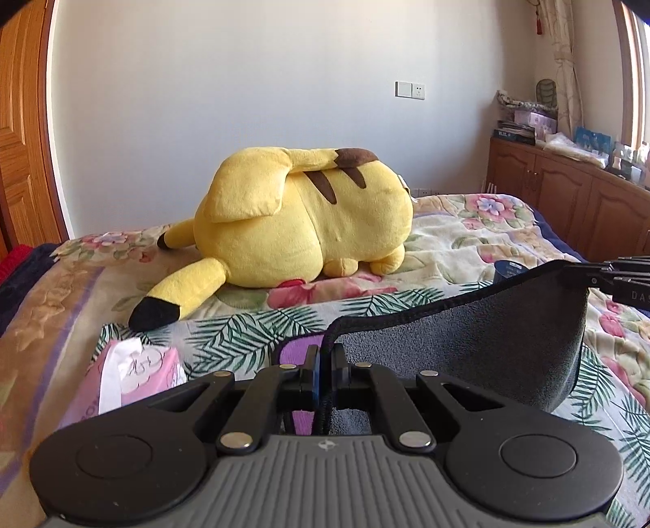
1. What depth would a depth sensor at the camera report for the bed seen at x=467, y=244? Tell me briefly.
That's 636 mm.
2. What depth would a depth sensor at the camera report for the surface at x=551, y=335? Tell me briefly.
That's 190 mm.
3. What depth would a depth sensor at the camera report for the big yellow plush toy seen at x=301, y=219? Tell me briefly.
That's 453 mm.
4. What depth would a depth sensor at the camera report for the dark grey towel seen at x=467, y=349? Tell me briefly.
That's 180 mm.
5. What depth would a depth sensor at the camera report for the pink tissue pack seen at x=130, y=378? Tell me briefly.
That's 209 mm.
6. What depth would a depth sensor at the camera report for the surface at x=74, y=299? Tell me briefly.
That's 379 mm.
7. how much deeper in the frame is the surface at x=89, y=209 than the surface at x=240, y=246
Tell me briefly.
Estimated 766 mm.
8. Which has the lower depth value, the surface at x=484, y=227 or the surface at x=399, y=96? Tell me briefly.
Looks like the surface at x=484, y=227.
